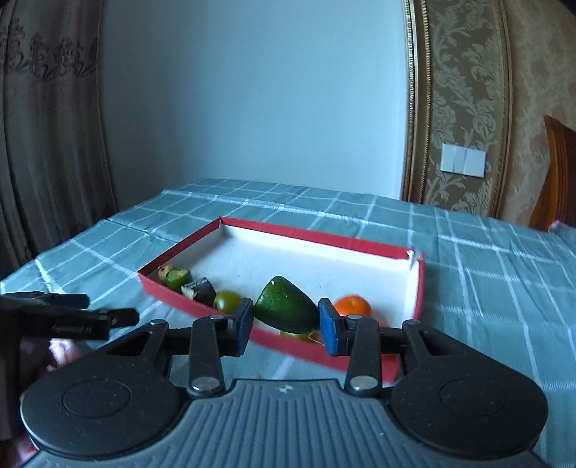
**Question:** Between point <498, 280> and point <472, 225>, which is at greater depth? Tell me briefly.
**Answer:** Depth comparison of point <498, 280> and point <472, 225>: the farther is point <472, 225>.

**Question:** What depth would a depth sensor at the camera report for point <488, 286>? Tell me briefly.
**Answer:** From where the picture was taken, point <488, 286> is about 0.303 meters away.

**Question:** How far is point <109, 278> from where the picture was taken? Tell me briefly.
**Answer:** Measured from the camera, point <109, 278> is 0.345 meters away.

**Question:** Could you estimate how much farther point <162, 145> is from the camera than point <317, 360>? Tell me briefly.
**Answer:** The camera's distance to point <162, 145> is greater than its distance to point <317, 360> by 0.731 meters.

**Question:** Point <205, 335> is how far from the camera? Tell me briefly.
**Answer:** Measured from the camera, point <205, 335> is 0.079 meters away.

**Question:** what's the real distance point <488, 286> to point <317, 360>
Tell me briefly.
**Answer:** Measured in 3D, the distance from point <488, 286> to point <317, 360> is 0.281 meters.

